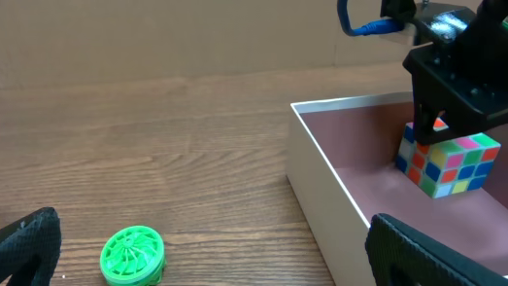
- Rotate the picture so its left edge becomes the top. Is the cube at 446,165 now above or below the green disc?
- Below
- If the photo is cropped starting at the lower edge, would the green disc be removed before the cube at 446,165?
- Yes
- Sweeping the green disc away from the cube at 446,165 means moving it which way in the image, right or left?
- Left
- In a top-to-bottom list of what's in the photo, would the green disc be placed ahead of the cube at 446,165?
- No
